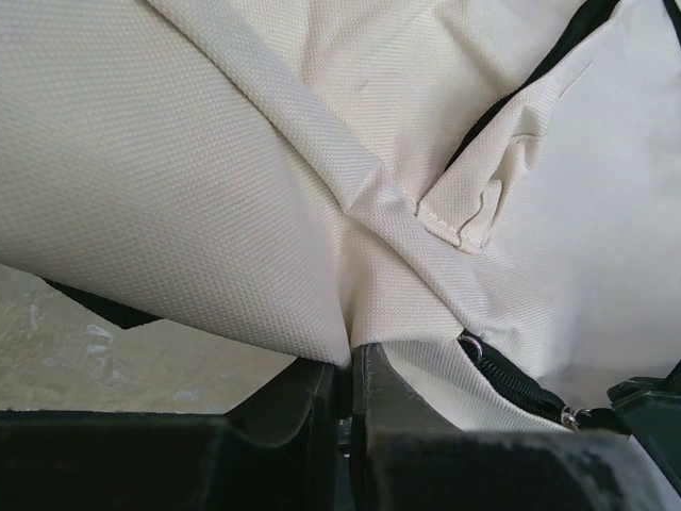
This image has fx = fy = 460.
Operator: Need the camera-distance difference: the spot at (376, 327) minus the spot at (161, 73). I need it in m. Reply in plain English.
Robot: 0.027m farther.
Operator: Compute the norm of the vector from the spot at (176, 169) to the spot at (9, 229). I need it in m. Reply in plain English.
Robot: That's roughly 0.030m.
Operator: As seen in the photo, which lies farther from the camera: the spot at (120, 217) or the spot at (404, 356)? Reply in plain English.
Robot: The spot at (404, 356) is further.
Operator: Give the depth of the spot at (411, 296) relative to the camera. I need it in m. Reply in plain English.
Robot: 0.139m.
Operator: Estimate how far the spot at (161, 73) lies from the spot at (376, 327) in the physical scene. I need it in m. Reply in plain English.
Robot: It comes to 0.081m.
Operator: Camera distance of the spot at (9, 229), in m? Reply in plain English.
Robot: Roughly 0.078m from the viewpoint.
